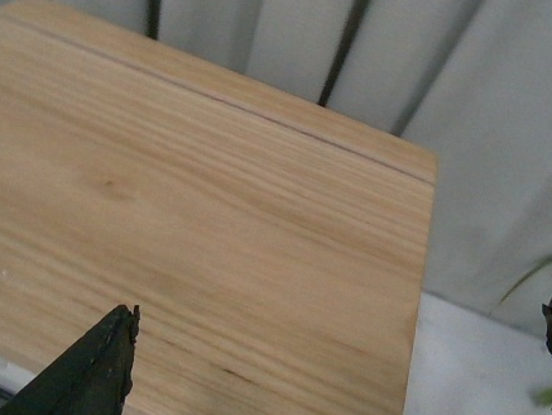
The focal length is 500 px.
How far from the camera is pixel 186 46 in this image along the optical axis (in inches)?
17.79

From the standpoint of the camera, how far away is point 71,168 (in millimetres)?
271

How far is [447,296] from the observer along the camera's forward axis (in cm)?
56.6

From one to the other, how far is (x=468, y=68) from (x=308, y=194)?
17.6 centimetres

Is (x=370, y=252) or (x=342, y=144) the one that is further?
(x=342, y=144)

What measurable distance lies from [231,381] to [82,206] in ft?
0.384

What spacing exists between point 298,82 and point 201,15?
103mm

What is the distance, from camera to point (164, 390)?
0.626 ft

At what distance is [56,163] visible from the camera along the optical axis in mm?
272

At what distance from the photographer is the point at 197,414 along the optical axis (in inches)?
7.36

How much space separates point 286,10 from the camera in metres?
0.390

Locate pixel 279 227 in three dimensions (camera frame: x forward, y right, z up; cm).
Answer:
(27.7, 0.2, -1.1)

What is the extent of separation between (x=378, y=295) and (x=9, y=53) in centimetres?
29.5

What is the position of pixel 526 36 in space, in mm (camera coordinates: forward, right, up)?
(356, 180, 124)

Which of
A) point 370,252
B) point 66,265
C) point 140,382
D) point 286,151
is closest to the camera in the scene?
point 140,382

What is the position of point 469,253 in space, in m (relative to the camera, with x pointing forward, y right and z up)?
(0.508, 0.196, -0.047)

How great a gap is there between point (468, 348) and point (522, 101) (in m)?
0.271

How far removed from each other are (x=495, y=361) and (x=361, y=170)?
0.316 metres

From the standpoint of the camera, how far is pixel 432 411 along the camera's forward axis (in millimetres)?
466

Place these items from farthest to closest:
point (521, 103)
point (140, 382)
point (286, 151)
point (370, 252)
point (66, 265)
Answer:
point (521, 103)
point (286, 151)
point (370, 252)
point (66, 265)
point (140, 382)

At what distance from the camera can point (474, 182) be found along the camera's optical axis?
17.76 inches

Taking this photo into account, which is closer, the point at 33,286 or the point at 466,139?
the point at 33,286

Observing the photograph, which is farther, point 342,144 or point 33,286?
point 342,144
